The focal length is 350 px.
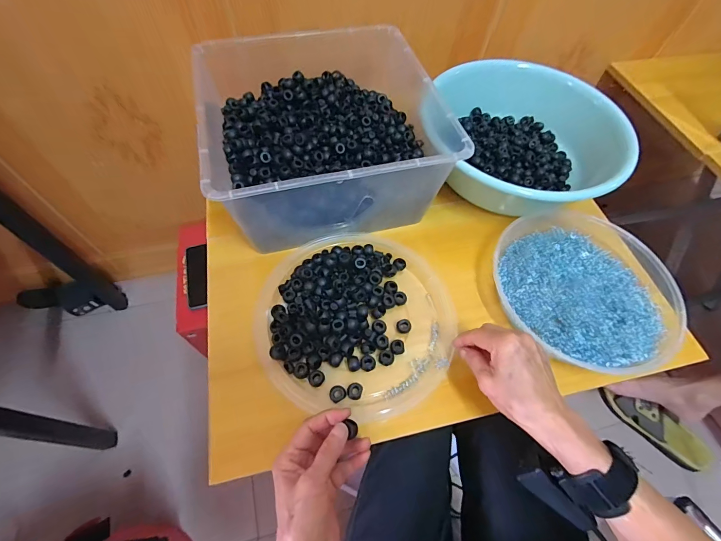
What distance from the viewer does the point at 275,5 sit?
52.7 cm

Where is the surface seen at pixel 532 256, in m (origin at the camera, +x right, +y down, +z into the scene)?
(0.236, -0.020, 0.479)

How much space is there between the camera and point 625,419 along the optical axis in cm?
84.3

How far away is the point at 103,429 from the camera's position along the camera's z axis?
769 mm

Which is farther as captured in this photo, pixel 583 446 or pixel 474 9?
pixel 474 9

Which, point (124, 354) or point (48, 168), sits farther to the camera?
point (124, 354)

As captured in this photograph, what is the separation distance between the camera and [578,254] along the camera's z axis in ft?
1.566

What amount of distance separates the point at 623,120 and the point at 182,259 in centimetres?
87.0

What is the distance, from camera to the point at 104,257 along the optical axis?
2.961 ft

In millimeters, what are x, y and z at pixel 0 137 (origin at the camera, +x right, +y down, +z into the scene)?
(-601, -222, 584)

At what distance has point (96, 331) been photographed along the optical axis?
905 millimetres

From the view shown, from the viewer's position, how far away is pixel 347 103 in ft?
1.783

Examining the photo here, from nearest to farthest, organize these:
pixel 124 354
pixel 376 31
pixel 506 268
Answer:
pixel 506 268 < pixel 376 31 < pixel 124 354

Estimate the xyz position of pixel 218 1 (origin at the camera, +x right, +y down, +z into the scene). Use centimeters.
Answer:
(-20.5, -38.8, 50.5)

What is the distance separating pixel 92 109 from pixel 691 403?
125.0cm

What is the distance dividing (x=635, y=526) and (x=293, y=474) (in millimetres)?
273

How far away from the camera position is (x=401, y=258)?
47.7 centimetres

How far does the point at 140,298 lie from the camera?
3.439 feet

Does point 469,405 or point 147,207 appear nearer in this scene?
point 469,405

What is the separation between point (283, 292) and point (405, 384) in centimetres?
18.3

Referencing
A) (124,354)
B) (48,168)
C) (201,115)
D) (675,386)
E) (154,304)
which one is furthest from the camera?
(154,304)

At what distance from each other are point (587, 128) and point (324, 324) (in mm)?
516

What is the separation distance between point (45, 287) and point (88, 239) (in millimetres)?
257
